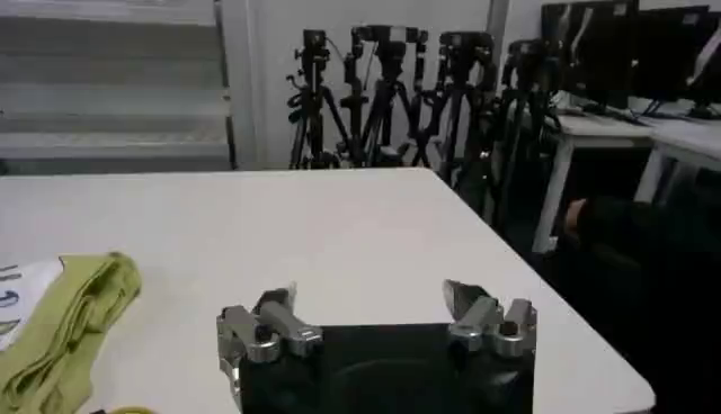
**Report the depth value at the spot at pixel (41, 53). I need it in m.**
Roughly 1.29m.

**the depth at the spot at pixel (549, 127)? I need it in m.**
1.28m from the camera.

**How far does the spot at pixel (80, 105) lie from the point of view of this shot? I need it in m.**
1.37m or so.

